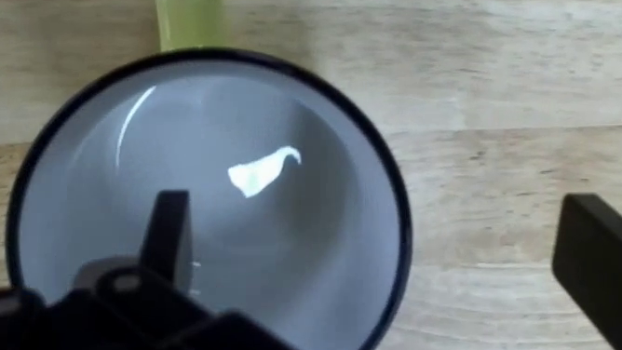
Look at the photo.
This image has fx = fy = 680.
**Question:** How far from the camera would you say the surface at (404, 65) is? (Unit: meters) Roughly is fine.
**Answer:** 0.24

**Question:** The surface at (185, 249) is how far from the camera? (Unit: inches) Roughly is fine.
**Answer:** 6

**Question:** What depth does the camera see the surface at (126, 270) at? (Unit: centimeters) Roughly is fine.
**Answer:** 12

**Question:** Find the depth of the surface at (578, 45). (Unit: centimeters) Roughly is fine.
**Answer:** 25

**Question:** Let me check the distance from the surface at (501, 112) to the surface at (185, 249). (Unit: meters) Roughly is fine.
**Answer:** 0.15

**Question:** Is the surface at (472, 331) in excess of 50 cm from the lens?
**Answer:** No.

